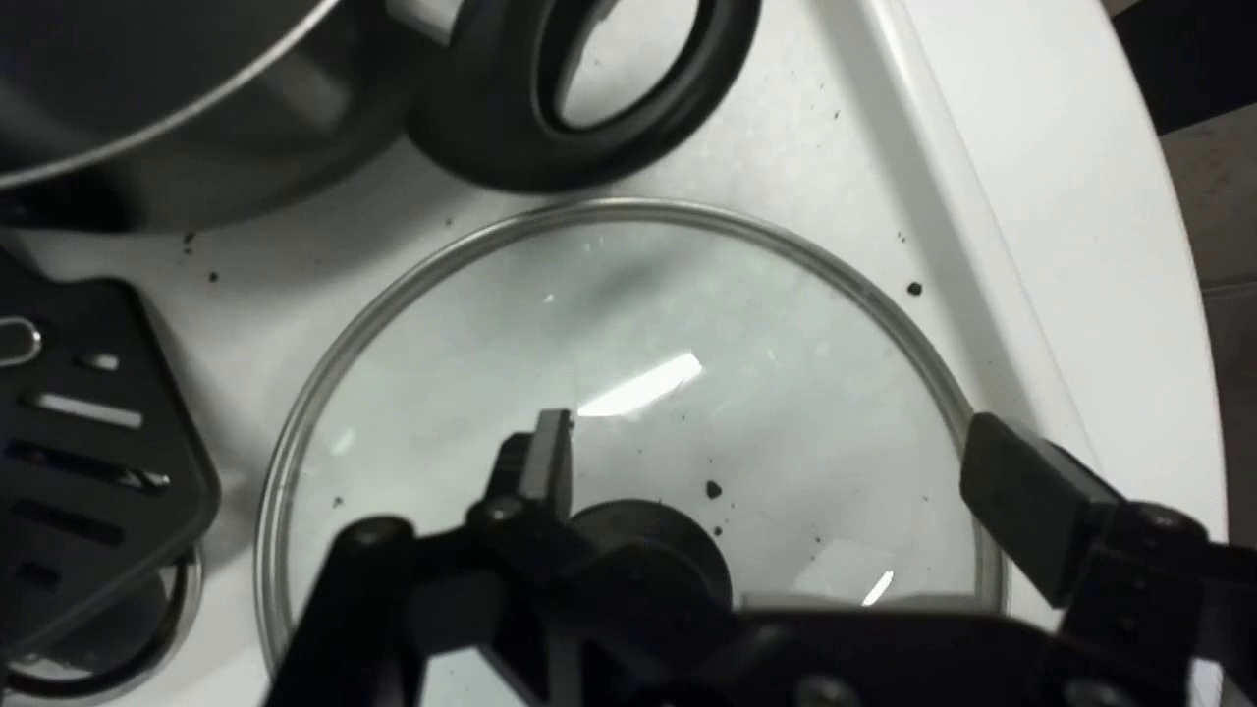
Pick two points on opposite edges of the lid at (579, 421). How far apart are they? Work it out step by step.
True size ≈ 23.6 cm
Edges: (279, 445), (959, 391)
Size in pixels = √((959 − 279)² + (445 − 391)²) = 682 px
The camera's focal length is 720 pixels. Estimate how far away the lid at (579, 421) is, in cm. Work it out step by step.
Distance from the camera = focal length × true size / size in pixels = 720 × 23.6 / 682 = 24.9 cm
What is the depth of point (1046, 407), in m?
0.24
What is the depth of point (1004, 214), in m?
0.26
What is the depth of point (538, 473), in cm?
12.8
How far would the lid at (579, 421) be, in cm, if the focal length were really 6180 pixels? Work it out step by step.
Distance from the camera = focal length × true size / size in pixels = 6180 × 23.6 / 682 = 213.9 cm
